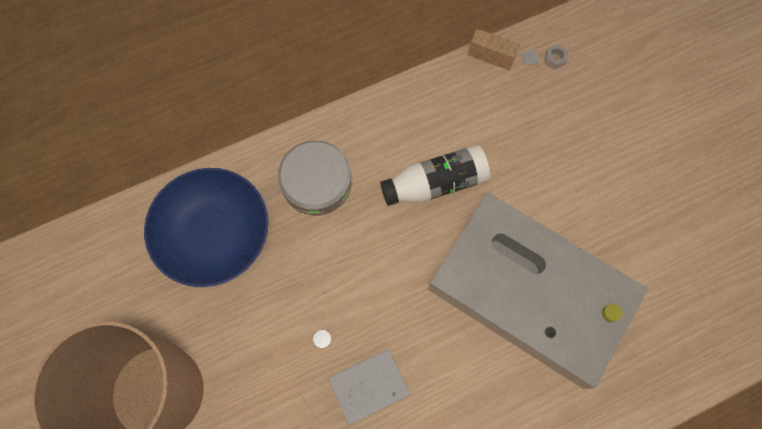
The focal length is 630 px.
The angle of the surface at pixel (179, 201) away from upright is 50°.
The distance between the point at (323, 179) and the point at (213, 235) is 5.7 in.
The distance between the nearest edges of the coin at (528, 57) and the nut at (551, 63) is 0.3 in.
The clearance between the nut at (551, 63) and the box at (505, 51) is 1.5 in.
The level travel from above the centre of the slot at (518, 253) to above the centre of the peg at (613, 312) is 4.5 in.
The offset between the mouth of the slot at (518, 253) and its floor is 1.4 in.
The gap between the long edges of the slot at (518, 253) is 0.8 in.
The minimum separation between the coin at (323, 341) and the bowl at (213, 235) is 4.1 in.
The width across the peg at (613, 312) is 0.7 in.
